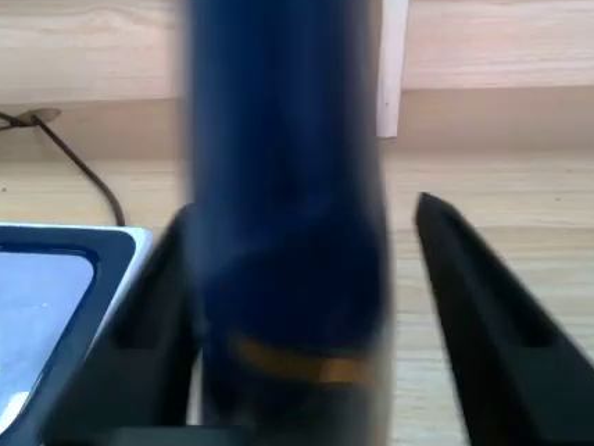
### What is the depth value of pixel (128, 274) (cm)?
15 cm.

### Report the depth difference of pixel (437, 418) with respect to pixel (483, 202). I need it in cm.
-11 cm.

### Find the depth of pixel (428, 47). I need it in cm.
42 cm.

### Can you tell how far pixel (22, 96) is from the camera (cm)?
47 cm.

